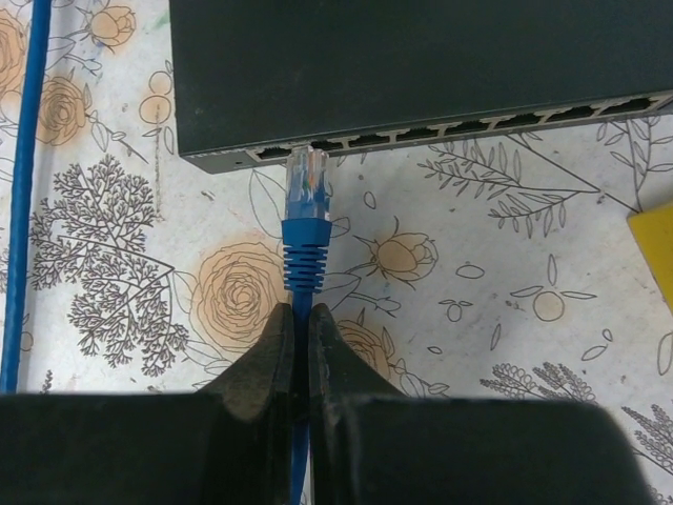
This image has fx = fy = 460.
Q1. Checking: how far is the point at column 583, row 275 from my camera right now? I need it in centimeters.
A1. 14.4

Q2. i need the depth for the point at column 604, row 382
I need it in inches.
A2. 5.6

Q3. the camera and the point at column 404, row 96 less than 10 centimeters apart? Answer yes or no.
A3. no

